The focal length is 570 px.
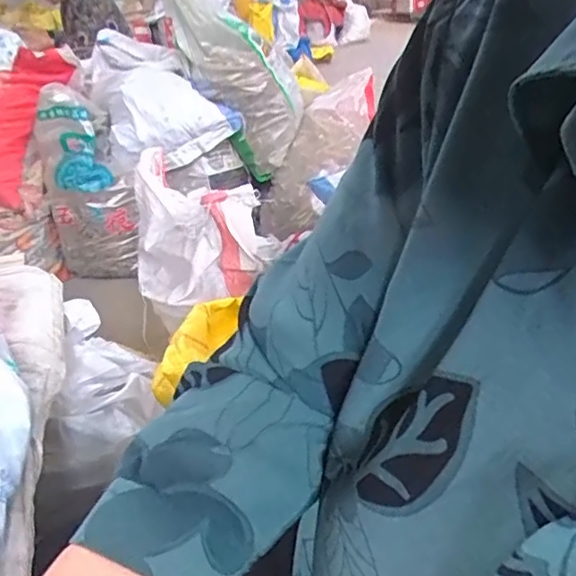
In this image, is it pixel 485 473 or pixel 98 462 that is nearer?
pixel 485 473

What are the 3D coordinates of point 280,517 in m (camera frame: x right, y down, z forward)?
(-0.004, 0.125, 0.315)

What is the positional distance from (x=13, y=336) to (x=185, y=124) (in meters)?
1.071

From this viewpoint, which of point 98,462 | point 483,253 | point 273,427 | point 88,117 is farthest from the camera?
point 88,117

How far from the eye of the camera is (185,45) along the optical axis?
167.4cm

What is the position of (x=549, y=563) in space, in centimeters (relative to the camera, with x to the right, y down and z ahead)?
(8.0, 8.4, 17.8)

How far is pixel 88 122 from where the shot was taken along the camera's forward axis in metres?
1.578

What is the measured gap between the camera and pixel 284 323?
31.1 centimetres

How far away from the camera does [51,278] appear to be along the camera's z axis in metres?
0.763

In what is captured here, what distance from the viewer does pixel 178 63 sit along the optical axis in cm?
170.0

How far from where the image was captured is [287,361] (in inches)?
12.34

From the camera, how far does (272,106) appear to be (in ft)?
5.606

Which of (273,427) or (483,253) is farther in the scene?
(273,427)

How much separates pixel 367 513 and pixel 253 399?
0.277 feet

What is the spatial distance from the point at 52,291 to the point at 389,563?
2.020 feet

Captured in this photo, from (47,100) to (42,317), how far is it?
1.013 meters

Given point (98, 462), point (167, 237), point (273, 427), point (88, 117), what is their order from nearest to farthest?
point (273, 427) < point (98, 462) < point (167, 237) < point (88, 117)

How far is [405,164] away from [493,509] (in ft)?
0.473

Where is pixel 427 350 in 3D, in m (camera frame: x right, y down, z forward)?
(0.064, 0.028, 0.261)

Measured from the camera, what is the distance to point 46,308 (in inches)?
27.90

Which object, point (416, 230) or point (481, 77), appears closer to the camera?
point (481, 77)

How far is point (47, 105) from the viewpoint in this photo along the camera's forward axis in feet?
4.864

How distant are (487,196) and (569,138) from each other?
0.060m
